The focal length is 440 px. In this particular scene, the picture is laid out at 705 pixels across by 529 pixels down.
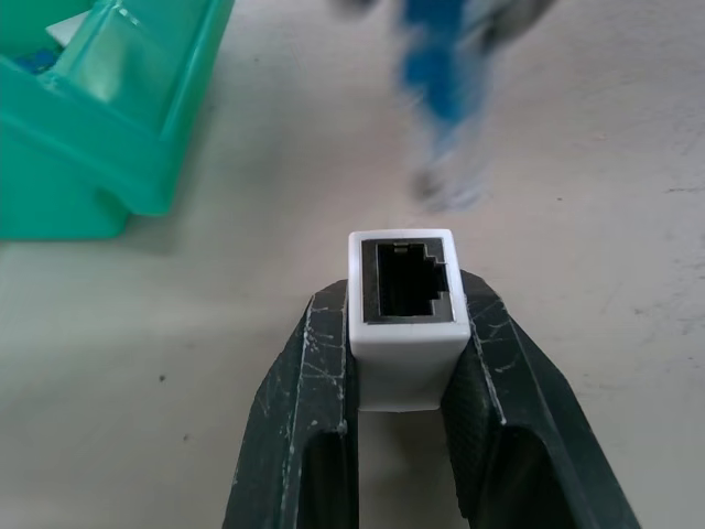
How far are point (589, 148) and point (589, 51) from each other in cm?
4.9

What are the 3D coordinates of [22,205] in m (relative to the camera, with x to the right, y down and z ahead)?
(-0.078, -0.014, 0.101)

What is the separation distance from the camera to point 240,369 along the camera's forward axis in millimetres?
91

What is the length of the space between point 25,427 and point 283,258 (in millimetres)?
65

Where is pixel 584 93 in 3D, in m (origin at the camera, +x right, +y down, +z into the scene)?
(0.073, -0.054, 0.136)

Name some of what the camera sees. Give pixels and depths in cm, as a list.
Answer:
- white coupler [403,308]: 8.9 cm

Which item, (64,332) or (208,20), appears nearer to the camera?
(64,332)

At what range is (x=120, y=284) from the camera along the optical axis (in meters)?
0.107

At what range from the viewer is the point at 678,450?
80 millimetres

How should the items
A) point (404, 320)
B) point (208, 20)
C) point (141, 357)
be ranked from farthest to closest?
point (208, 20)
point (141, 357)
point (404, 320)

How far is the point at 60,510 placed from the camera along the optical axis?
8.0 cm

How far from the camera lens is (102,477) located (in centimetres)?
8.3

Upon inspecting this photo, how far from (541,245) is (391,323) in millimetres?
56

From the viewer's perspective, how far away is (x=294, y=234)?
0.112 m

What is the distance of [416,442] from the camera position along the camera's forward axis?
0.078 m

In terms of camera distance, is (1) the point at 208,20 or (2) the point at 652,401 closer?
(2) the point at 652,401

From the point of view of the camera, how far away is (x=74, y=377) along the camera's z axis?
0.311 ft

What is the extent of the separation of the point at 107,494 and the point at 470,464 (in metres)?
0.068
